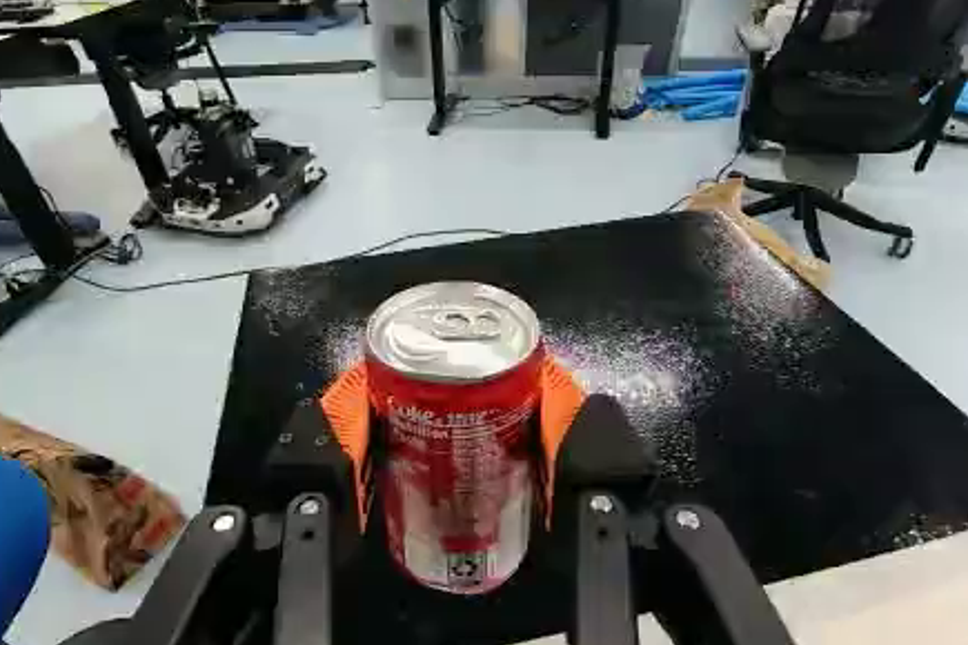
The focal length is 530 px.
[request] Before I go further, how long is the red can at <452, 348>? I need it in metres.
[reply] About 0.118 m
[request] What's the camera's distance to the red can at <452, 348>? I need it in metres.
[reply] About 0.166 m
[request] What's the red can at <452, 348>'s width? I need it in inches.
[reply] About 1.8 in
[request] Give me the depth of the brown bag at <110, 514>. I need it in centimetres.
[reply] About 96.2 cm
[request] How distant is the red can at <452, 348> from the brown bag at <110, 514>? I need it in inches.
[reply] About 42.7 in
